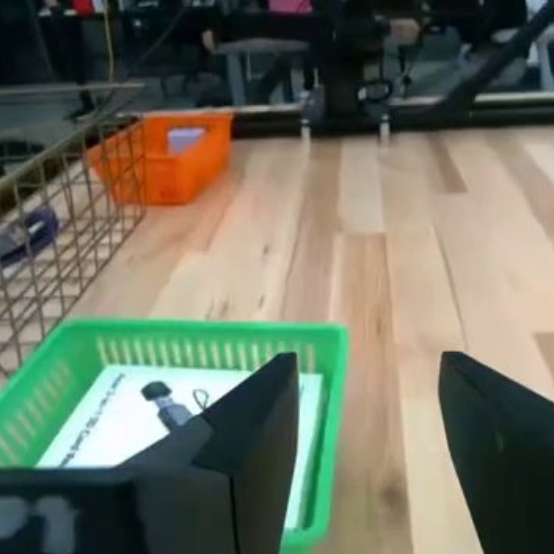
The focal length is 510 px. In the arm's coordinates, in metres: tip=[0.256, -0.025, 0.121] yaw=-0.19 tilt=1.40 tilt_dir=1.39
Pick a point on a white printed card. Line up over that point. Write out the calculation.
White printed card: at (129, 422)
Going straight down, the gripper lands: below the picture
Offset right in the picture ≈ -0.108 m
Offset up in the picture ≈ 0.088 m
Picture right, in the arm's axes = (cos(yaw), sin(yaw)) = (cos(-0.19), sin(-0.19)) = (0.982, -0.189)
Picture up, in the arm's axes = (-sin(yaw), cos(yaw)) = (0.189, 0.982)
Move = offset right * picture right + offset up * picture up = -0.108 * (0.982, -0.189) + 0.088 * (0.189, 0.982) = (-0.089, 0.107) m
Goal = tip + move = (0.256, -0.025) + (-0.089, 0.107) = (0.167, 0.082) m
Distance to move = sqrt((-0.089)^2 + 0.107^2) = 0.139 m
Lined up already (within 0.02 m)? 0.139 >= 0.02, so no
